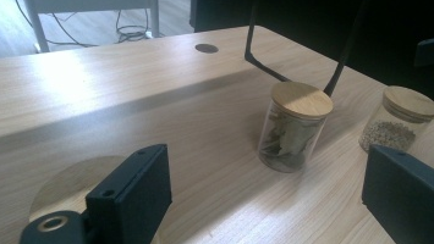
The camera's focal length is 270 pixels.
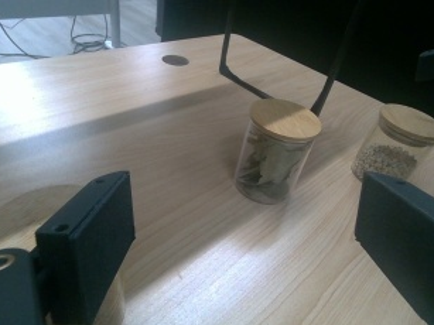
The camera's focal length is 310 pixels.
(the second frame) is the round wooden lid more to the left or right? right
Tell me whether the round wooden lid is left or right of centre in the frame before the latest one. right
